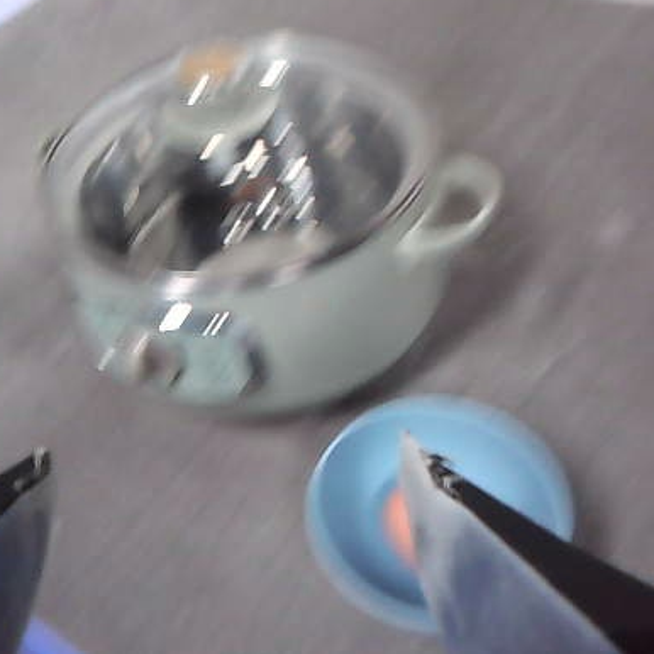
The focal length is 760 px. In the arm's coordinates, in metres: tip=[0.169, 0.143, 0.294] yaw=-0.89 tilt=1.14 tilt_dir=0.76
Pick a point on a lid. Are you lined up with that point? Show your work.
Lid: at (180, 171)
Going straight down, the gripper lands: below the picture
Gap right in the picture ≈ -0.071 m
Gap up in the picture ≈ 0.381 m
Picture right, in the arm's axes = (cos(yaw), sin(yaw)) = (cos(-0.89), sin(-0.89)) = (0.629, -0.777)
Picture up, in the arm's axes = (-sin(yaw), cos(yaw)) = (0.777, 0.629)
Move = gap right * picture right + gap up * picture up = -0.071 * (0.629, -0.777) + 0.381 * (0.777, 0.629) = (0.251, 0.295) m
New position = tip + move = (0.169, 0.143) + (0.251, 0.295) = (0.420, 0.438) m
Distance to move = sqrt(0.251^2 + 0.295^2) = 0.387 m
Lined up (within 0.02 m)? 0.387 >= 0.02, so no
